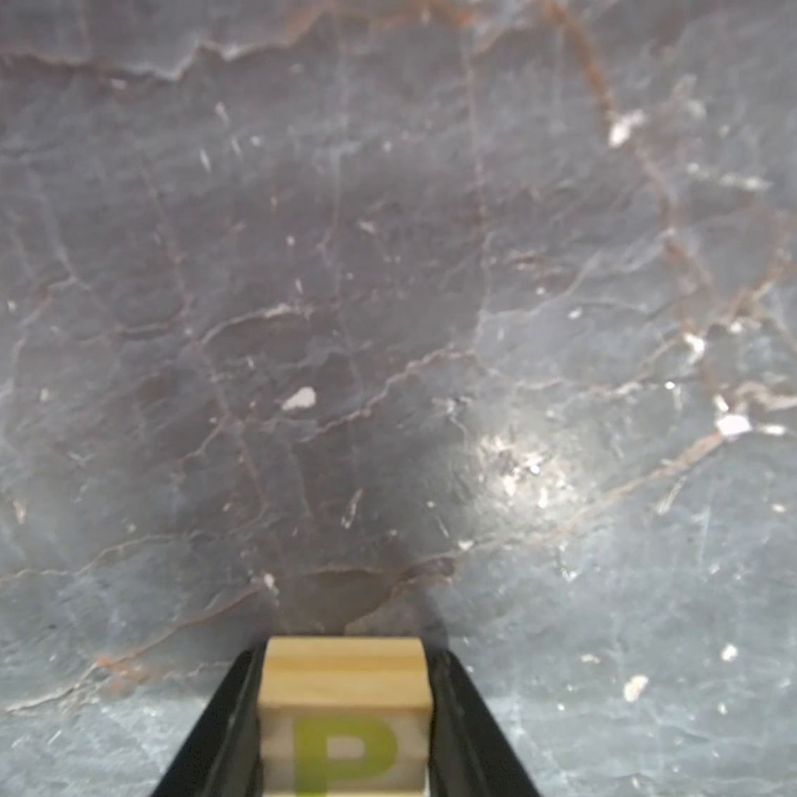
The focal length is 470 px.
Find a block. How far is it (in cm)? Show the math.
Location: (345, 696)
Opposite edges: (261, 730), (429, 730)
Size in the image = 429 − 261 = 168 px
Actual size ≈ 2.9 cm
Distance from the camera = focal length × actual size ÷ size in the image = 470 × 2.9 ÷ 168 = 8.1 cm
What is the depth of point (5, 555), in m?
0.086
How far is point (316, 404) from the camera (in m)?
0.077
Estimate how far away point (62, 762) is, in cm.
10.4
